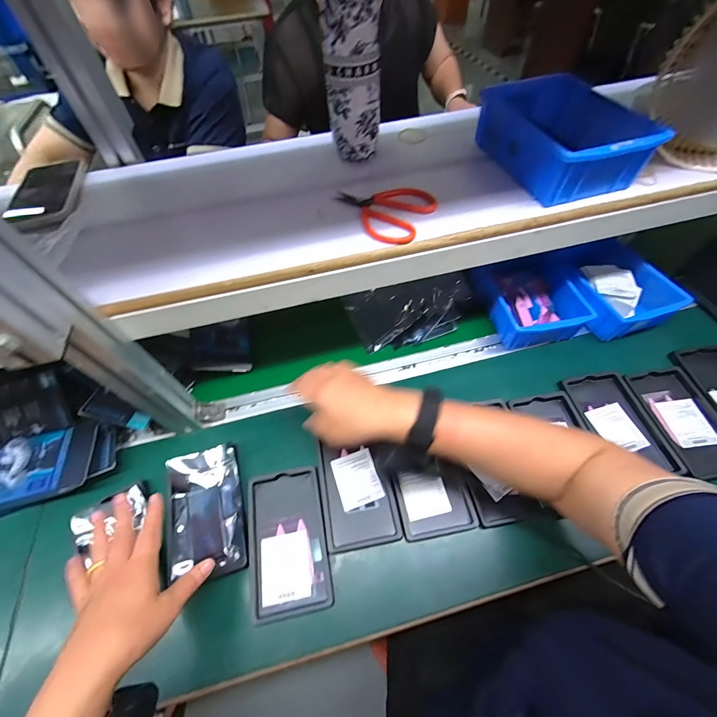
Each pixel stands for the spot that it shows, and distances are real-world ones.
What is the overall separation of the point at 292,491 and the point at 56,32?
0.614 m

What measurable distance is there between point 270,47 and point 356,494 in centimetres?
96.1

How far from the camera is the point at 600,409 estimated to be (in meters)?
0.486

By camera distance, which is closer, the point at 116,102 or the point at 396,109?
the point at 116,102

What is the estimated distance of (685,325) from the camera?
2.001 feet

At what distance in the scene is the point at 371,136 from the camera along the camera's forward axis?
0.448m

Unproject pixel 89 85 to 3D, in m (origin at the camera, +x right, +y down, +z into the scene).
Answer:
(-0.342, -0.348, 0.422)

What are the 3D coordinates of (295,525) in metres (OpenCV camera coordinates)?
(-0.080, 0.214, 0.424)

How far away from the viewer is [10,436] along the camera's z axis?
484 mm

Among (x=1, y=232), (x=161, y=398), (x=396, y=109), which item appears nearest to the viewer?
(x=1, y=232)

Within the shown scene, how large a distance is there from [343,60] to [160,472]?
57.8cm

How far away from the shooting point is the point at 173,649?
14.90 inches

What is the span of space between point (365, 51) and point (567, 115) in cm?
28.0

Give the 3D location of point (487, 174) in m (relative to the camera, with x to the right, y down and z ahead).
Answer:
(0.179, -0.255, 0.460)

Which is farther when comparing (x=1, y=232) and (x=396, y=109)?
(x=396, y=109)

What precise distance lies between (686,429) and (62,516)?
85.3cm

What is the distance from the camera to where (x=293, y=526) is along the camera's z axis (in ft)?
1.390

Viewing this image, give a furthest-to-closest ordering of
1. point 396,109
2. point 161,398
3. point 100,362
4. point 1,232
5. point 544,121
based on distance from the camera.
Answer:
point 396,109, point 544,121, point 161,398, point 100,362, point 1,232

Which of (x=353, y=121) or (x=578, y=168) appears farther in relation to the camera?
(x=353, y=121)

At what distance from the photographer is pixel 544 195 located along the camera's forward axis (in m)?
0.396

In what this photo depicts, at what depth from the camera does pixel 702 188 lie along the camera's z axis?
1.371 feet

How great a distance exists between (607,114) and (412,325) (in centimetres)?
36.0

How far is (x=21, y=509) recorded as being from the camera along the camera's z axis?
43.7 centimetres
